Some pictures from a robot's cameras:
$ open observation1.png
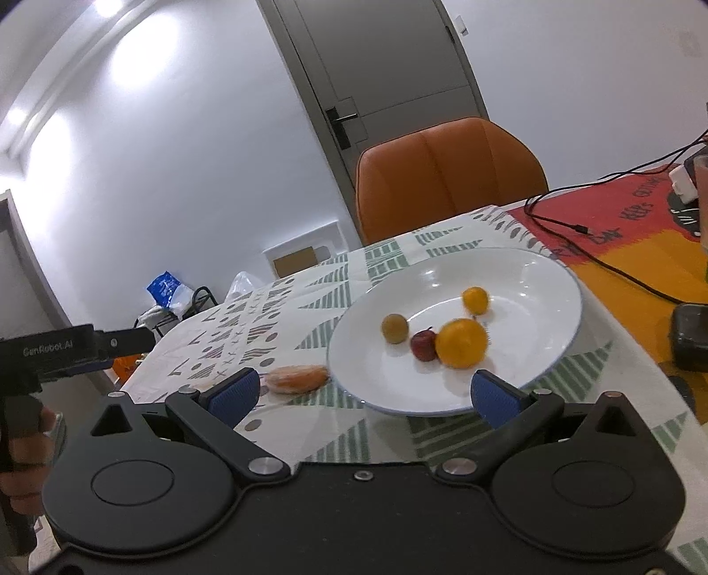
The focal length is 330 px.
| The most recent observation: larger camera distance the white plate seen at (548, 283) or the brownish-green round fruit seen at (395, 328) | the brownish-green round fruit |
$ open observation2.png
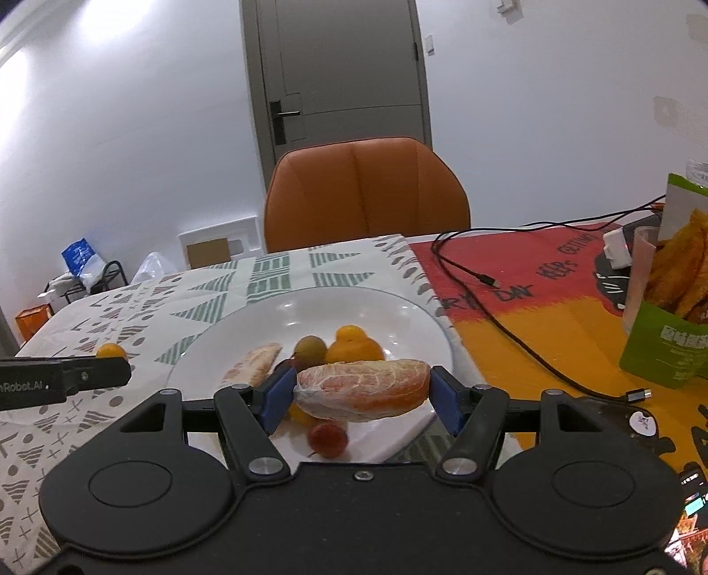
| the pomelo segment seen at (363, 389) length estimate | 2 inches |
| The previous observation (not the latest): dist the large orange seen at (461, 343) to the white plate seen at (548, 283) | 4 inches |
